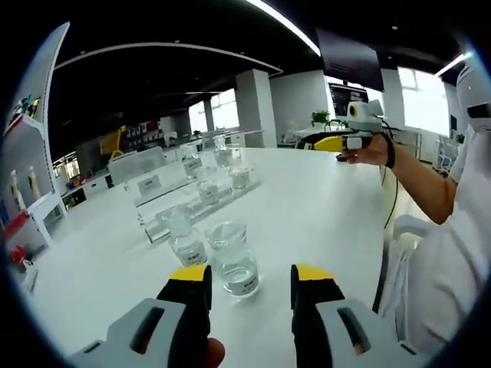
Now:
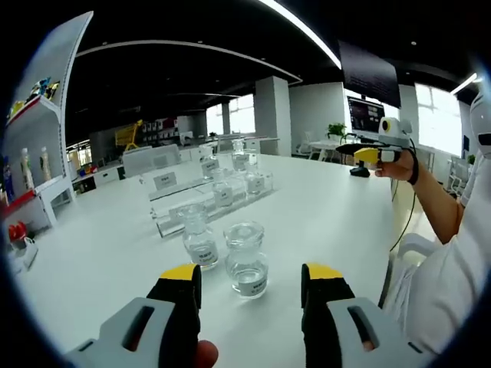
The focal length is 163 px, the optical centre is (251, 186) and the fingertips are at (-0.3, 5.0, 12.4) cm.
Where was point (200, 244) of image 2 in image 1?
[188, 246]
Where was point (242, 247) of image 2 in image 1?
[227, 246]
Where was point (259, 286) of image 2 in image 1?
[250, 284]
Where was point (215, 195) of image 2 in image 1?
[201, 194]
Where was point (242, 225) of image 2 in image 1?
[224, 223]
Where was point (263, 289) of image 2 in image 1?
[255, 287]
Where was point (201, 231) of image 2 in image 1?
[187, 233]
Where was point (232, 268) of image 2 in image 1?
[220, 269]
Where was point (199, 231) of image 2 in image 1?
[185, 233]
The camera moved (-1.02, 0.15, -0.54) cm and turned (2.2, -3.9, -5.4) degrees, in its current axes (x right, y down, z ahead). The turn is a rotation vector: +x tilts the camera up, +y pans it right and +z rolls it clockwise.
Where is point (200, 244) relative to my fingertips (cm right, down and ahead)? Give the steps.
Match in image 1: (188, 246)
Lens distortion: small
Without the rotation = (188, 246) rotated by (-2.2, 3.9, 5.4) degrees = (194, 246)
Disparity in x = 194 − 200 = -6 px, too small to triangulate
Depth ≈ 19.3 cm
Right of the camera ≈ -6.5 cm
Down from the camera ≈ 7.4 cm
Offset = (right, down, depth) − fingertips = (-6.5, 7.4, 19.3) − (-0.3, 5.0, 12.4) = (-6.2, 2.4, 6.9) cm
Between the fingers? no
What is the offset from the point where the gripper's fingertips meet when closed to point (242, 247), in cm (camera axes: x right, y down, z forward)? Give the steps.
Match in image 1: (227, 246)
Lens distortion: too large to triangulate
Depth ≈ 13.8 cm
Right of the camera ≈ -0.8 cm
Down from the camera ≈ 5.4 cm
Offset = (right, down, depth) − fingertips = (-0.8, 5.4, 13.8) − (-0.3, 5.0, 12.4) = (-0.5, 0.4, 1.4) cm
Between the fingers? maybe
